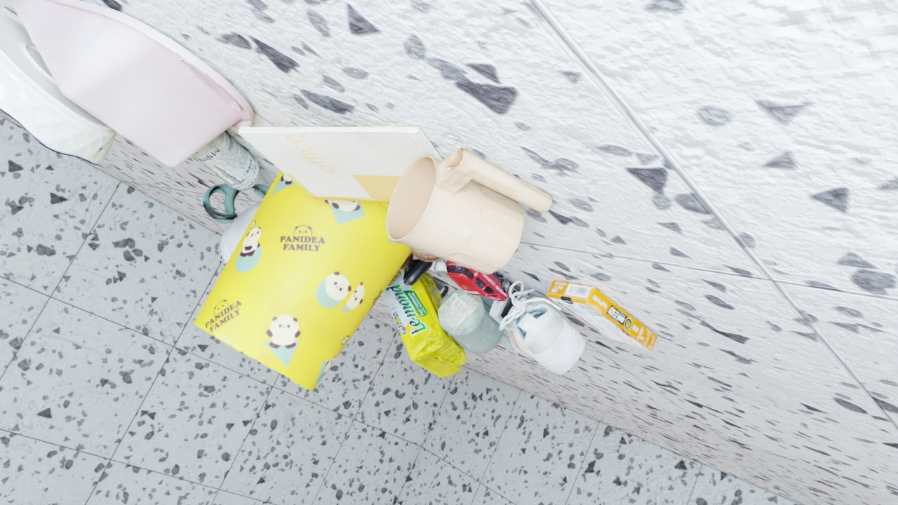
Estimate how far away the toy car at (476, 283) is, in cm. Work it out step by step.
Opposite edges: (447, 274), (506, 291)
Real size ~ 9.0 cm
Size in pixels = sqrt((506 - 447)**2 + (291 - 274)**2) = 61 px
Focal length ~ 640 px
Distance = focal length * real size / size in pixels = 640 * 9.0 / 61 = 94.4 cm
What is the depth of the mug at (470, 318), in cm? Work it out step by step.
Opposite edges: (444, 297), (496, 345)
Real size ~ 11.8 cm
Size in pixels = sqrt((496 - 444)**2 + (345 - 297)**2) = 71 px
Distance = focal length * real size / size in pixels = 640 * 11.8 / 71 = 106.4 cm
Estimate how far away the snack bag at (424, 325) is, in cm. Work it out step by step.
Opposite edges: (401, 274), (445, 377)
Real size ~ 19.6 cm
Size in pixels = sqrt((445 - 401)**2 + (377 - 274)**2) = 112 px
Distance = focal length * real size / size in pixels = 640 * 19.6 / 112 = 112.0 cm
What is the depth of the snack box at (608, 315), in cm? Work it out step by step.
Opposite edges: (553, 280), (653, 349)
Real size ~ 16.1 cm
Size in pixels = sqrt((653 - 553)**2 + (349 - 280)**2) = 121 px
Distance = focal length * real size / size in pixels = 640 * 16.1 / 121 = 85.2 cm
